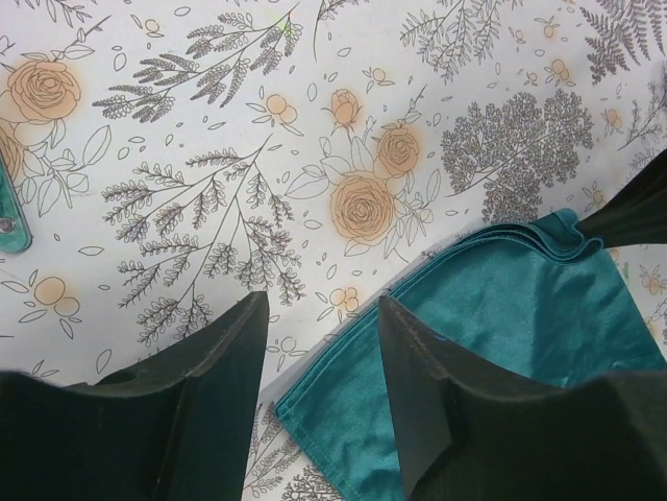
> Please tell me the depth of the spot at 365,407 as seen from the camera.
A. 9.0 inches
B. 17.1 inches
A. 9.0 inches
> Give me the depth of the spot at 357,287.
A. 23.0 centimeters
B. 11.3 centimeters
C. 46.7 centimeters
A. 23.0 centimeters
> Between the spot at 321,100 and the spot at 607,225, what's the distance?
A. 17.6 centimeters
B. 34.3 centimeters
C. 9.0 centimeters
A. 17.6 centimeters
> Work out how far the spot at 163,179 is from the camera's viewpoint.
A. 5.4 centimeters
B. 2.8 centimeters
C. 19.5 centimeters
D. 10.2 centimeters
C. 19.5 centimeters
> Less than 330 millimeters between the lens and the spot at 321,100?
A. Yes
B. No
A. Yes
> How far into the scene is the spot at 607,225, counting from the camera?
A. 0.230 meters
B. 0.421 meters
A. 0.230 meters
